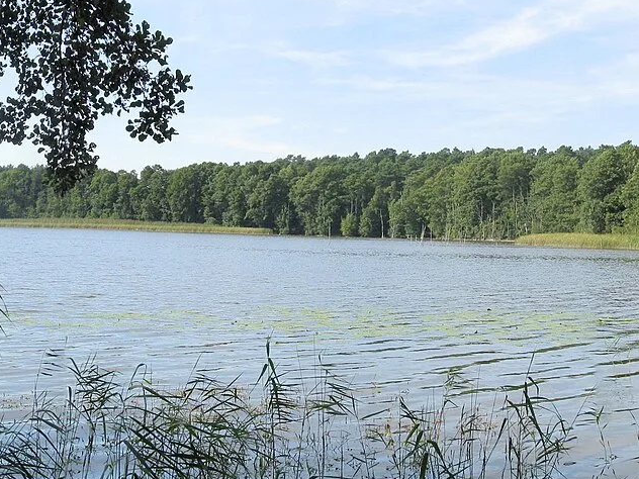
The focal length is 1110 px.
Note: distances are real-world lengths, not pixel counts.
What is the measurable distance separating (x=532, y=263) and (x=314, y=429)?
38.0 m

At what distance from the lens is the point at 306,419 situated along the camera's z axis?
9.03m

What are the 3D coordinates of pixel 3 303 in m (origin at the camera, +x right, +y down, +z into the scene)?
(-5.69, 1.15, 20.25)

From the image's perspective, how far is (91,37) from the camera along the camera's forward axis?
5.39 metres

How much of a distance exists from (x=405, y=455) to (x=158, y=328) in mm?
9972

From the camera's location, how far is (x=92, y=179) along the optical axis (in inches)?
254

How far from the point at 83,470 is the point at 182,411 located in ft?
6.91

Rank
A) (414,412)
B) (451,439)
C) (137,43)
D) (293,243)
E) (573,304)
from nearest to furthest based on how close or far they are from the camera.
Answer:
(137,43)
(451,439)
(414,412)
(573,304)
(293,243)

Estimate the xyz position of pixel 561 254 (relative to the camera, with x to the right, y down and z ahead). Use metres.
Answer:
(12.98, 0.78, 59.18)

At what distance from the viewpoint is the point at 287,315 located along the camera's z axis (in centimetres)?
1998

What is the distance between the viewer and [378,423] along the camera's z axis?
9.32 meters

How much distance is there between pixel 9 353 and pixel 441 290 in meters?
15.8

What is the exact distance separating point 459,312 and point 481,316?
903mm

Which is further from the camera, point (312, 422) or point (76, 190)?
point (312, 422)

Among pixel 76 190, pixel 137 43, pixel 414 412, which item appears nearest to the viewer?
pixel 137 43

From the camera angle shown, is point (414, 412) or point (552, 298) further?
point (552, 298)

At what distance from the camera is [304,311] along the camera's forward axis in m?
20.9

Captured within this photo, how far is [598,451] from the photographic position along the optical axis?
8381 mm

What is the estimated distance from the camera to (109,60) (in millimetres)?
5406

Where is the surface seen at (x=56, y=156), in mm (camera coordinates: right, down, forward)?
(-1302, -414, 5541)

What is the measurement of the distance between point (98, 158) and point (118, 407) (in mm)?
4168

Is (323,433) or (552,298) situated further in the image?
(552,298)

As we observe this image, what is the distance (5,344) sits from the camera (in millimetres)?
14504
